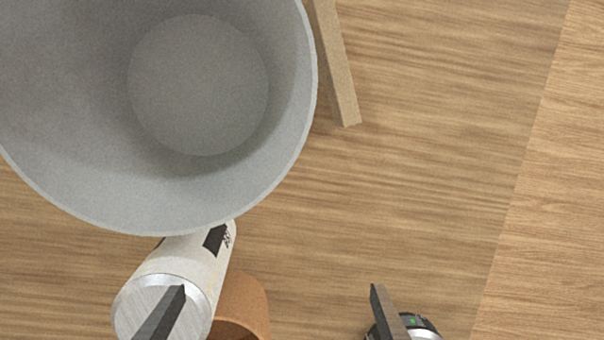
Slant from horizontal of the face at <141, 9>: 75 degrees
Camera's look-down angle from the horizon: 77 degrees
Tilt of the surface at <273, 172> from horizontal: 82 degrees
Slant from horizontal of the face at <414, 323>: 90 degrees
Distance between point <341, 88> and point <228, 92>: 97 millimetres
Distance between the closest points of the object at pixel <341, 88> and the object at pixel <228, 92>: 33 millimetres
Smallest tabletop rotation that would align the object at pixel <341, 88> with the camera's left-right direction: 75 degrees
